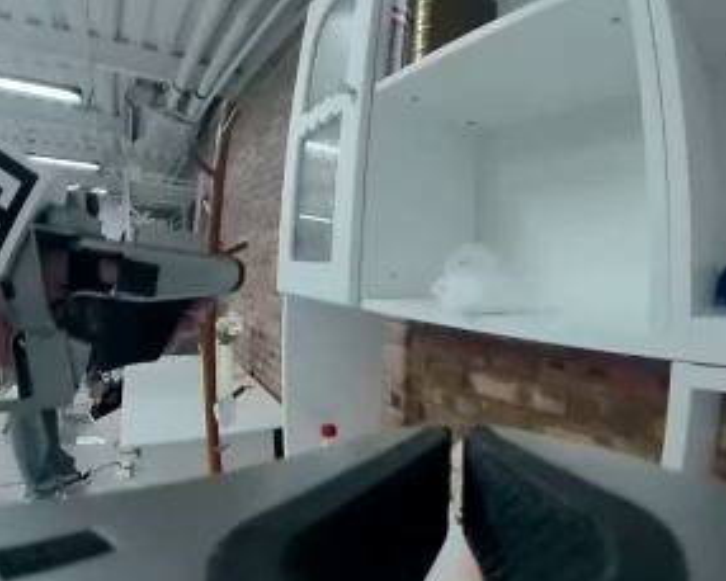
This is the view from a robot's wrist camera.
[request] If I drew a straight line from the spot at (140, 386) to the spot at (356, 320), how long would it be, in cm? Round it.
[reply] 138 centimetres
[request] From the camera's point of view, is the spot at (140, 386) or the spot at (572, 214) farther away?
[reply] the spot at (140, 386)
[request] The spot at (260, 87) and the spot at (717, 310): which of them is farther from the lens?
[reply] the spot at (260, 87)
[request] Estimate how far from the lens the spot at (356, 320) is. Use cm. Round it.
[reply] 88 centimetres
[request] Depth of the spot at (354, 285) from the viewer, in cm? Round it.
[reply] 54 centimetres
[request] From the camera, how far is the spot at (295, 11), in cm? Round it.
[reply] 172 centimetres
[request] What's the length of the vector from the spot at (717, 310) to the spot at (572, 214), in cm? Round it.
[reply] 31 centimetres
